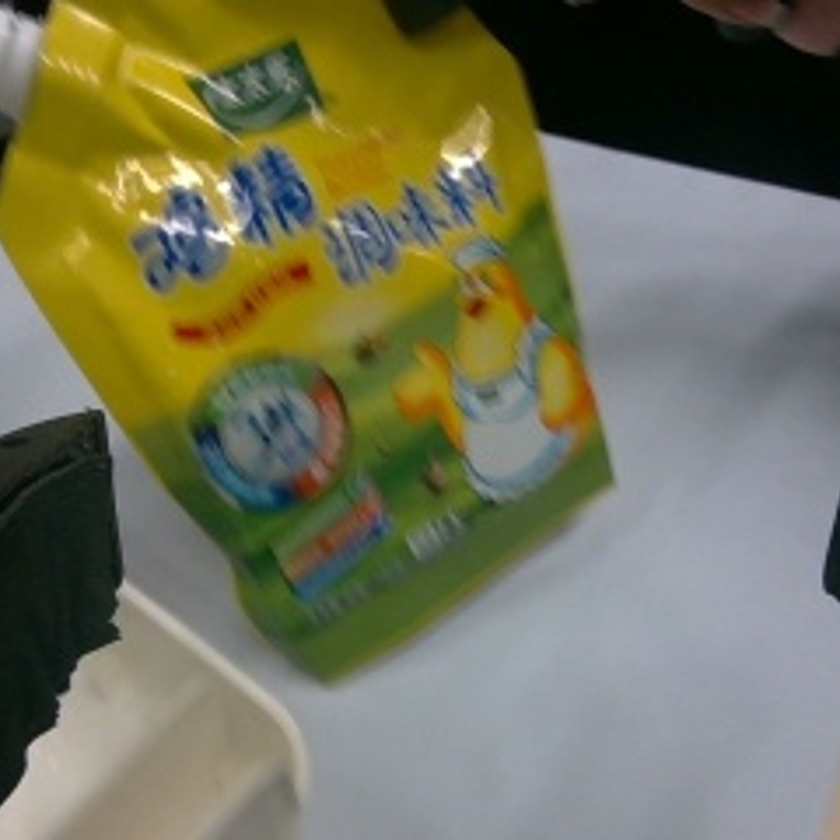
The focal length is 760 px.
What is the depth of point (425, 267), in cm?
21.2
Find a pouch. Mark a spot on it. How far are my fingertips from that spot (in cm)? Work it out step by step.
Where the fingertips would meet: at (467, 471), depth ≈ 11.4 cm
Pouch: at (337, 330), depth ≈ 20.6 cm
Ahead = object depth - fingertip depth = 20.6 - 11.4 = 9.2 cm
Right of the fingertips ≈ -2.7 cm
Down from the fingertips ≈ -3.2 cm
Straight-line distance = √(ahead² + right² + down²) = √(9.2² + (-2.7)² + (-3.2)²) = 10.1 cm
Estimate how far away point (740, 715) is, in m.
0.225
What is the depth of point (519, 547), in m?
0.251
